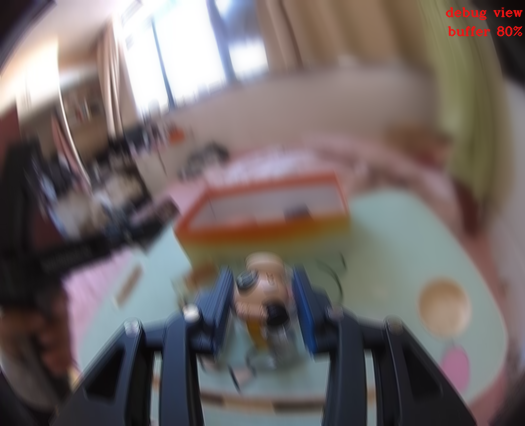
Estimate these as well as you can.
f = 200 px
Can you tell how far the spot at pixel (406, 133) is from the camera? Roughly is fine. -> 30 inches.
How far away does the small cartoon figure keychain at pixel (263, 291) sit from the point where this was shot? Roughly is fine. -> 4 inches.
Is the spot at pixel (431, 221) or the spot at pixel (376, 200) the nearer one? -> The spot at pixel (431, 221).
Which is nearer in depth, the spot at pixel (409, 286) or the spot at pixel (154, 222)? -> The spot at pixel (154, 222).
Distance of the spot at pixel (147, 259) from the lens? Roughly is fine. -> 14 inches.
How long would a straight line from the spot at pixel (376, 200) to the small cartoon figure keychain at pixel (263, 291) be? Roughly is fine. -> 13 inches.
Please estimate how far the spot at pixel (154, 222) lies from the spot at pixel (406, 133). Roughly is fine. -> 43 inches.
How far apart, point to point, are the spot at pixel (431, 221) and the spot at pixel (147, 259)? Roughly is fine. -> 20 inches.
